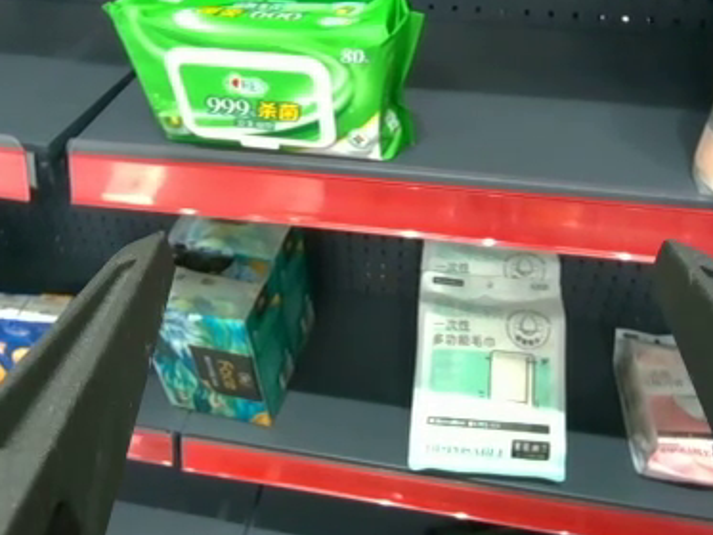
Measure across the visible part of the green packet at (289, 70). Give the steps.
True size ≈ 17.9 cm
Edge pixels: (132, 63), (405, 76)
Size in the image = √((405 - 132)² + (76 - 63)²) = 273 px
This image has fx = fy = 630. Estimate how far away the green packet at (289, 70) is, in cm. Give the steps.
Distance = focal length · true size / size in the image = 630 · 17.9 / 273 = 41.3 cm
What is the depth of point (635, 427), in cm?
70.7
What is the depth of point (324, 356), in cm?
78.4
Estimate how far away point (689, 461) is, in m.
0.668
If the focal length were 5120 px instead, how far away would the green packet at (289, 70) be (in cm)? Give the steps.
Distance = focal length · true size / size in the image = 5120 · 17.9 / 273 = 335.7 cm
